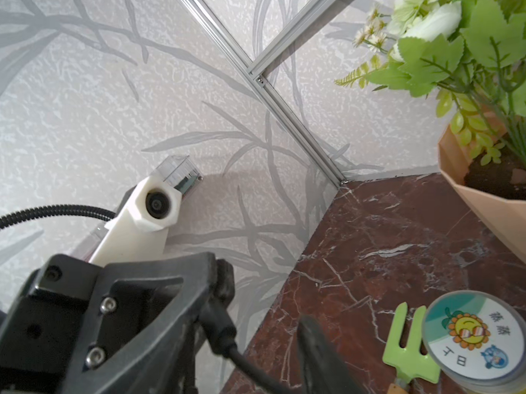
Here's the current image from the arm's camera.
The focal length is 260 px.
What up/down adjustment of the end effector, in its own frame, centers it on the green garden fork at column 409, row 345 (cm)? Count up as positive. -25.5
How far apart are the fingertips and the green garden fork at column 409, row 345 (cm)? 37.4
